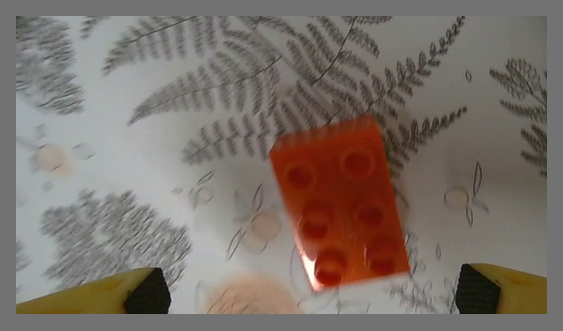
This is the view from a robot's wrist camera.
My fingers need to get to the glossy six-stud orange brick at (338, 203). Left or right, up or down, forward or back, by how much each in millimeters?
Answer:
Right 7mm, up 15mm and forward 16mm.
